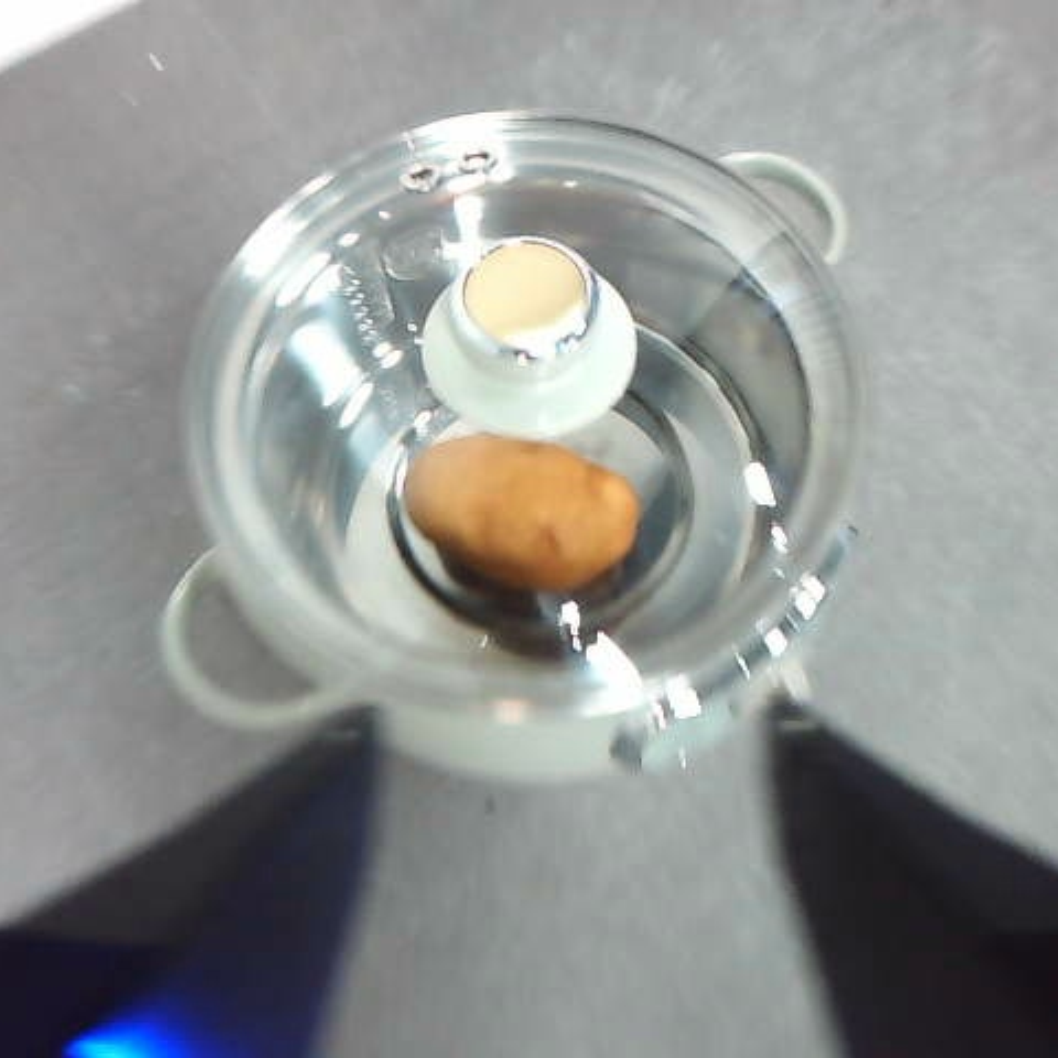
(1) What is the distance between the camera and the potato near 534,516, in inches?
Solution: About 15.7 in
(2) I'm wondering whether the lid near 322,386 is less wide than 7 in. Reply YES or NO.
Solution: NO
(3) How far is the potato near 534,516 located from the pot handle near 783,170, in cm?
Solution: About 17.8 cm
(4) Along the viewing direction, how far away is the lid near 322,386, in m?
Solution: About 0.395 m
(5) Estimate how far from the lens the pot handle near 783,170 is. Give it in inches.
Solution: About 16.4 in
